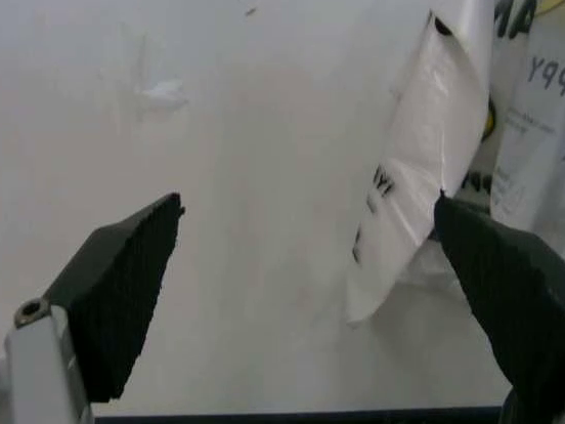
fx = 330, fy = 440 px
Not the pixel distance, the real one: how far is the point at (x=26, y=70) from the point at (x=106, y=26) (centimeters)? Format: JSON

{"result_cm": 9}

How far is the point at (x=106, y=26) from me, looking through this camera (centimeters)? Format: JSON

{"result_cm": 33}

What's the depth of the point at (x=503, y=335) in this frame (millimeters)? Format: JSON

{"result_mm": 93}

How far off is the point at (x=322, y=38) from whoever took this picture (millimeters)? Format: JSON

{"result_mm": 358}

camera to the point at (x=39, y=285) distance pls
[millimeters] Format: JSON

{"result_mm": 376}

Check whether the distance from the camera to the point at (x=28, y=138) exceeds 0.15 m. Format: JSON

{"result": true}

